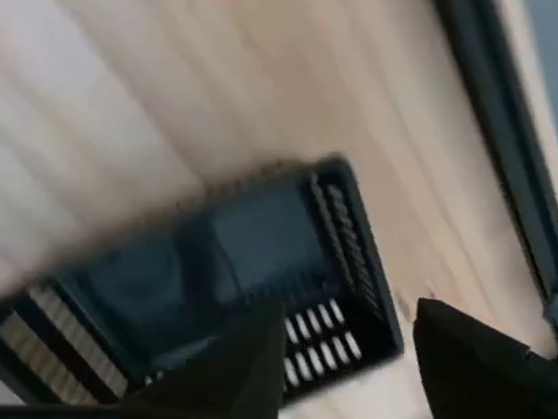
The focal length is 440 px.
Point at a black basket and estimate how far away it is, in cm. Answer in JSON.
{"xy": [78, 340], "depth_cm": 22.9}
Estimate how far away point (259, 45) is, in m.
0.205
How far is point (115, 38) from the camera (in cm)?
18.9
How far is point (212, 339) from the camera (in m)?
0.267
